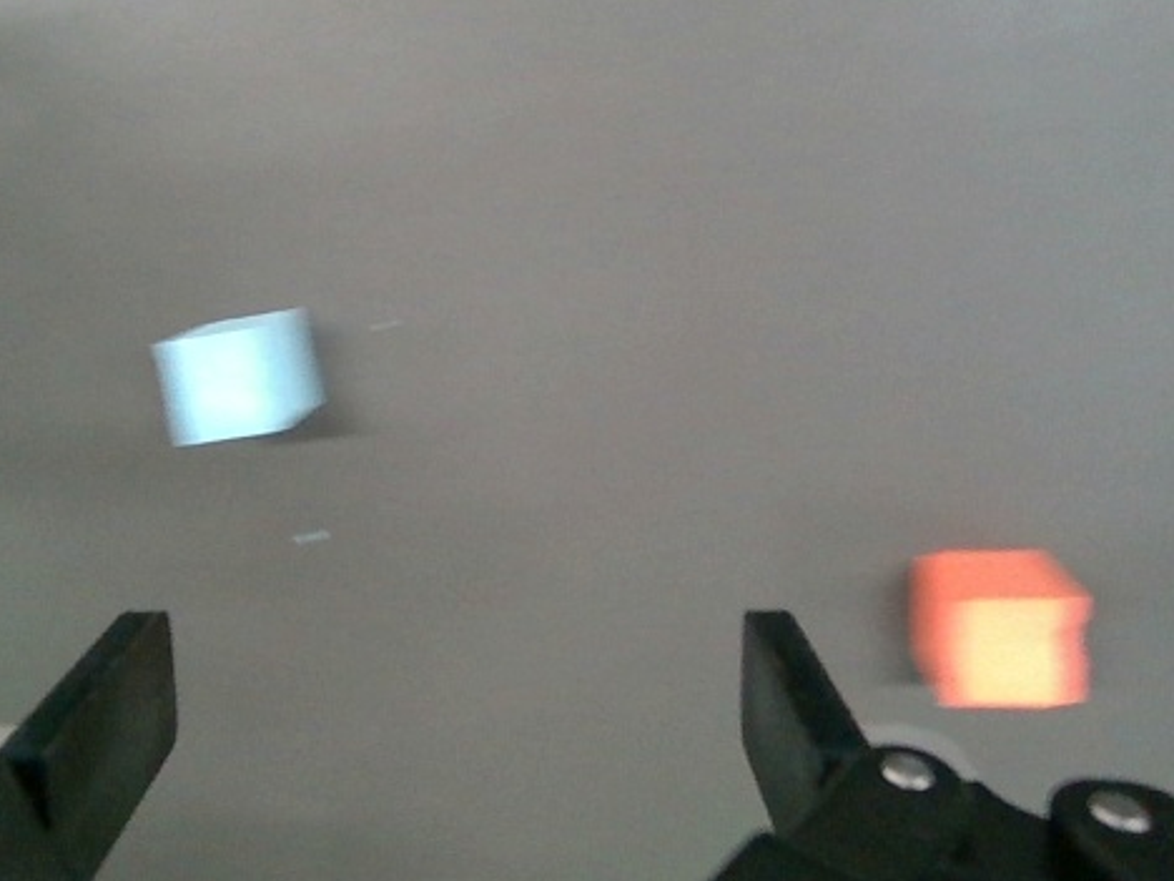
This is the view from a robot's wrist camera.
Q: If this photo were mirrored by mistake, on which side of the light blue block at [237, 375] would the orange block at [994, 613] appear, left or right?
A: left
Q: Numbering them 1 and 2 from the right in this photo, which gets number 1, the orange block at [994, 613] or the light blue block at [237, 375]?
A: the orange block
